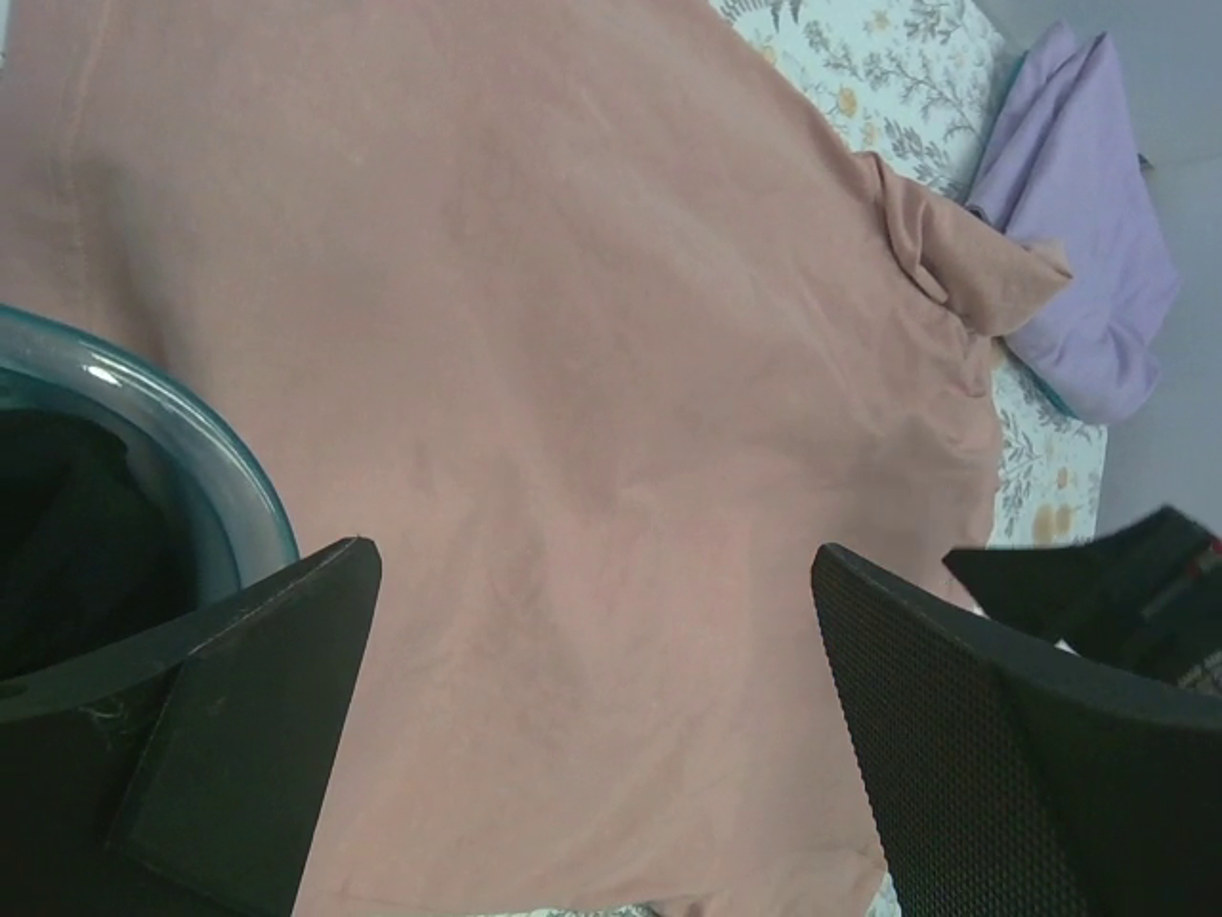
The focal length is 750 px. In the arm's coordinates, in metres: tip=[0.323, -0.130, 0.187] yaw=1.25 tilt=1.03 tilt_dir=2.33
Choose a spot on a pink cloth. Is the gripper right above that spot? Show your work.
Pink cloth: at (554, 310)
Where the gripper would land: (316, 505)
Gap right in the picture ≈ 0.107 m
Gap up in the picture ≈ 0.085 m
Picture right, in the arm's axes = (cos(yaw), sin(yaw)) = (cos(1.25), sin(1.25)) = (0.315, 0.949)
Picture up, in the arm's axes = (-sin(yaw), cos(yaw)) = (-0.949, 0.315)
Move = gap right × picture right + gap up × picture up = 0.107 × (0.315, 0.949) + 0.085 × (-0.949, 0.315) = (-0.047, 0.128) m
Target = tip + move = (0.323, -0.130) + (-0.047, 0.128) = (0.276, -0.002) m
Distance to move = √((-0.047)² + 0.128²) = 0.136 m
Lined up (within 0.02 m)? 0.136 ≥ 0.02, so no
